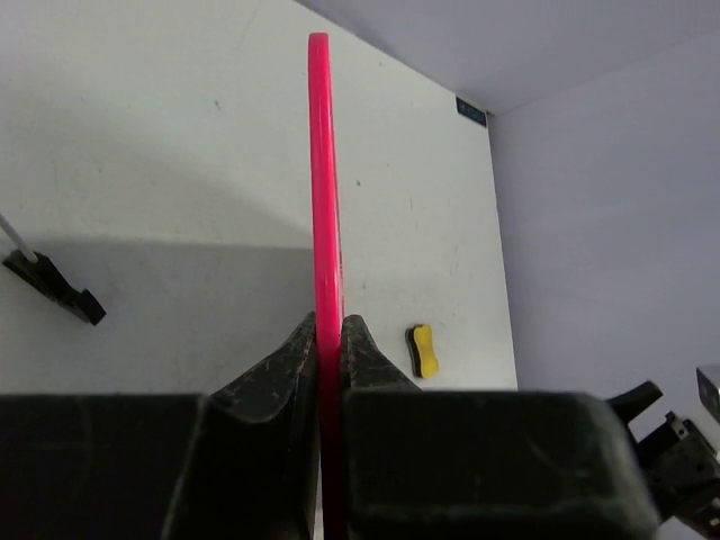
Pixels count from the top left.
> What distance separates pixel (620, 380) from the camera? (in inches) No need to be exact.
30 in
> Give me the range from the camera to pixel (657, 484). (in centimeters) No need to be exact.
36 cm
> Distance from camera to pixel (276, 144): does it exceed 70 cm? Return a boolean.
false
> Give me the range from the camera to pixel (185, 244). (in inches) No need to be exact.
16 in
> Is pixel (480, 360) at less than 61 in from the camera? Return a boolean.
true
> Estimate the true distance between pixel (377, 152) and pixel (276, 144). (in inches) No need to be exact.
7 in
